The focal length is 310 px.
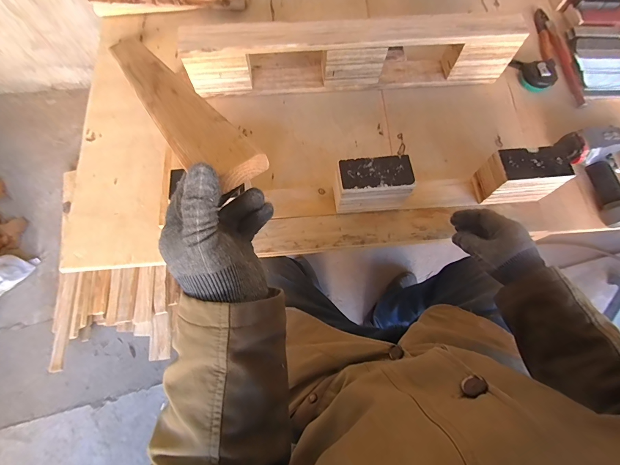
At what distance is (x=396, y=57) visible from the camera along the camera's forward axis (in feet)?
2.258

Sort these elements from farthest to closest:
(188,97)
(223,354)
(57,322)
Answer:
(57,322)
(188,97)
(223,354)

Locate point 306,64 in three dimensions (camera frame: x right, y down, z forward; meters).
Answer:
(-0.007, -0.363, 0.671)

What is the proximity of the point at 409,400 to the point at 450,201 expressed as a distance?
1.372 feet

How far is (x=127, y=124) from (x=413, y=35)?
1.899 ft

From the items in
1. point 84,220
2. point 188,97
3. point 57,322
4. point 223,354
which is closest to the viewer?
point 223,354

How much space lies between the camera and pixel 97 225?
55.4 centimetres

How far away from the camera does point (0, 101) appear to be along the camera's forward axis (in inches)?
52.70

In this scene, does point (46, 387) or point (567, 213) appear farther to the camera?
point (46, 387)

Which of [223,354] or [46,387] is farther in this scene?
[46,387]

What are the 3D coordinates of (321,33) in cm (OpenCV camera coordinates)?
(2.1, -36.8, 57.2)

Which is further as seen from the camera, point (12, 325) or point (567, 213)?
point (12, 325)

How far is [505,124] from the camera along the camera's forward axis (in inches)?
25.88

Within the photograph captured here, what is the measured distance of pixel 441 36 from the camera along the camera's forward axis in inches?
22.67

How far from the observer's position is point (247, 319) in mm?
249

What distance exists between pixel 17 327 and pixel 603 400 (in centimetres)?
150.7

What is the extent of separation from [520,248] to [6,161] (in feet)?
5.757

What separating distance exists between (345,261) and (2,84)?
63.34 inches

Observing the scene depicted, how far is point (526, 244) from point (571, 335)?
12.1 centimetres

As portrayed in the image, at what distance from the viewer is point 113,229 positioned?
21.79 inches

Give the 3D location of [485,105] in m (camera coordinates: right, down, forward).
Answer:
(0.378, -0.275, 0.668)

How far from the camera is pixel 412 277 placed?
1.105 m

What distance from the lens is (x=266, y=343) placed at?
0.896ft
